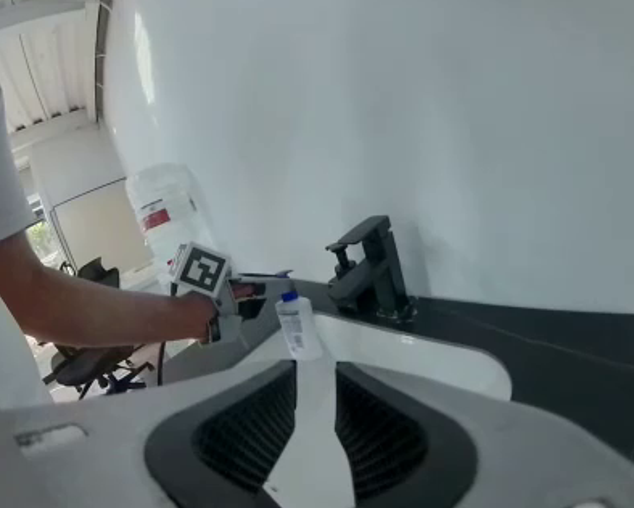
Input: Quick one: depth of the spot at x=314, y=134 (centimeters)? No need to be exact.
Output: 44
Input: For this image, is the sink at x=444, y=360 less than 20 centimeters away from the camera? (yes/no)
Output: No
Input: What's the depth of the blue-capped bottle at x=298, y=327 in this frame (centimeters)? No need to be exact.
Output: 42
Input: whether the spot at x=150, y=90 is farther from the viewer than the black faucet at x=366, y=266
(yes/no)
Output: Yes
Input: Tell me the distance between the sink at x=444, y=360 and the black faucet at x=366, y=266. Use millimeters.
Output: 193
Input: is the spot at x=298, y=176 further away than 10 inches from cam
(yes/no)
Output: Yes
